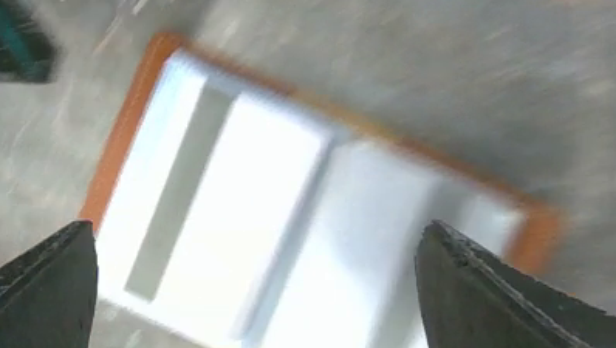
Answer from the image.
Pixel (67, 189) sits 10.3 in from the camera.
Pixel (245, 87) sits 9.2 in from the camera.
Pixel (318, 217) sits 9.1 in from the camera.
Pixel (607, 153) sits 9.1 in from the camera.
